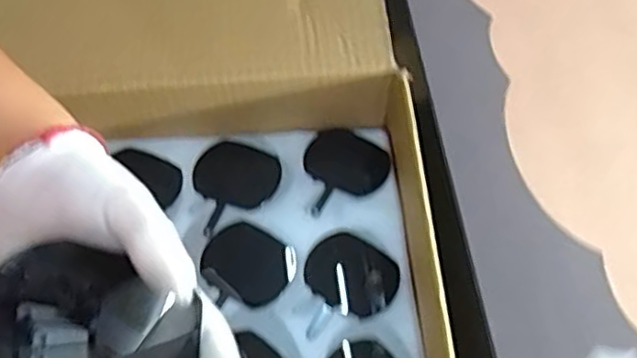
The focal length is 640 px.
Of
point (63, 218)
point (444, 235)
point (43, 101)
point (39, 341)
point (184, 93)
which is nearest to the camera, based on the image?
point (39, 341)

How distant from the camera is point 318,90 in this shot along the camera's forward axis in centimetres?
41.2

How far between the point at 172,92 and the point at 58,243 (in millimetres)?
146

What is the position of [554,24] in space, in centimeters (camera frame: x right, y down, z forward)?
(15.5, -10.2, 42.2)

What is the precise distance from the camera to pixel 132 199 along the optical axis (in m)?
0.266

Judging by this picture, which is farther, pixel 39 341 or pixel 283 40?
pixel 283 40

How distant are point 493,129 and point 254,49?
0.509 ft

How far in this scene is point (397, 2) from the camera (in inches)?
16.72

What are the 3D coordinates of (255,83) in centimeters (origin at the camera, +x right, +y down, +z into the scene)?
(-3.9, -6.0, 39.8)

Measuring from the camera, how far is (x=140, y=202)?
0.266 m

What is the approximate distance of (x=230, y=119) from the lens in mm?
434

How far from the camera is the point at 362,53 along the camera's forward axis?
1.327 feet

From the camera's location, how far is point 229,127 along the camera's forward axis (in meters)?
0.439

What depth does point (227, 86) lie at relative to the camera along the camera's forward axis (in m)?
0.399

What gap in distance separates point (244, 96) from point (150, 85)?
0.058 metres

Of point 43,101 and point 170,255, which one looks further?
point 43,101

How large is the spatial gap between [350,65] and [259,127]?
0.081 meters

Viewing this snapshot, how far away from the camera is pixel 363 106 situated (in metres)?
0.427

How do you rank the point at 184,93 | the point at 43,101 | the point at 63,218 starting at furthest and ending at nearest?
1. the point at 184,93
2. the point at 43,101
3. the point at 63,218

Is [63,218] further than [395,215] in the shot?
No

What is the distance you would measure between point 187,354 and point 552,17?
0.314 meters

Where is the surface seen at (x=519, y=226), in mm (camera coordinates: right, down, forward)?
(112, 26, 359)

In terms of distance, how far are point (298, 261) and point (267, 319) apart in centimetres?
4.1
